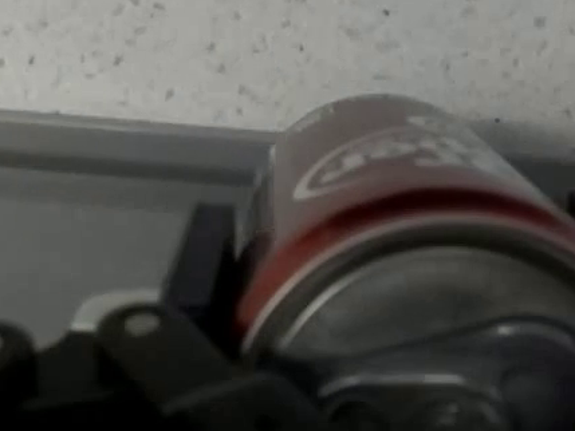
Prompt: Depth to the spot at <144, 174>, please. A rough figure will do.
Response: 0.26 m

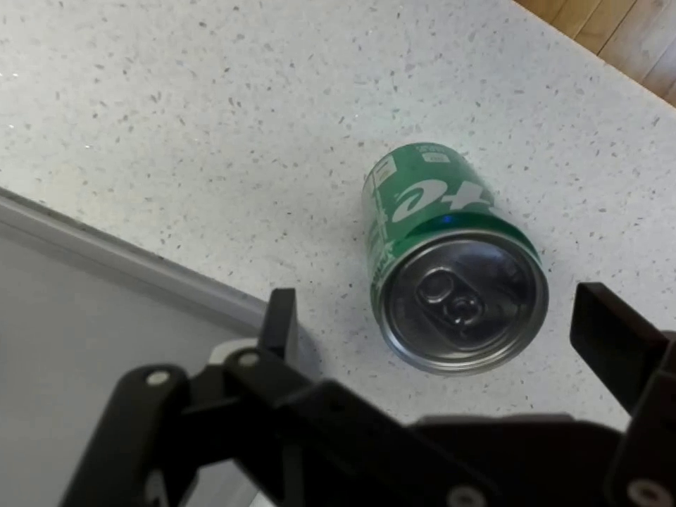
Prompt: Depth to the spot at <265, 363>, please. A rough figure will do.
Response: 0.11 m

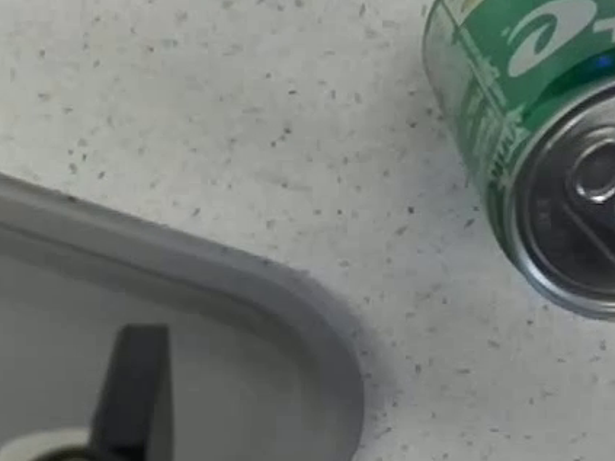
Prompt: Depth to the spot at <211, 55>, please. A rough figure will do.
Response: 0.29 m

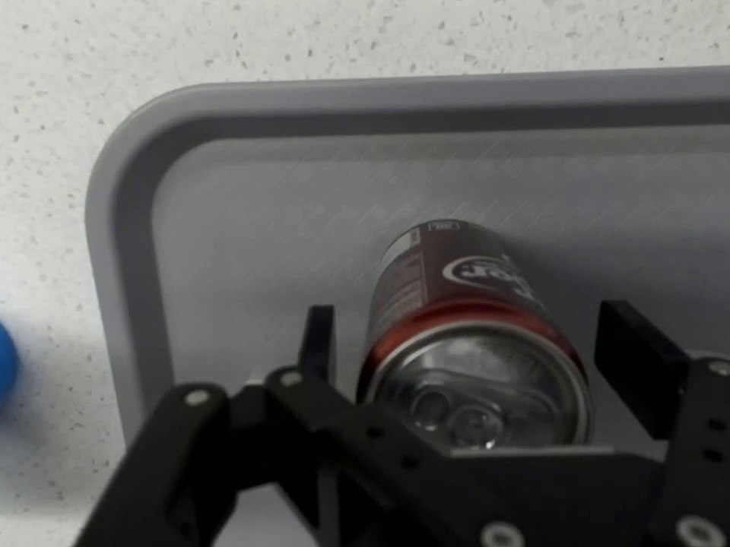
Prompt: Depth to the spot at <425, 213>, please. A rough figure will do.
Response: 0.21 m

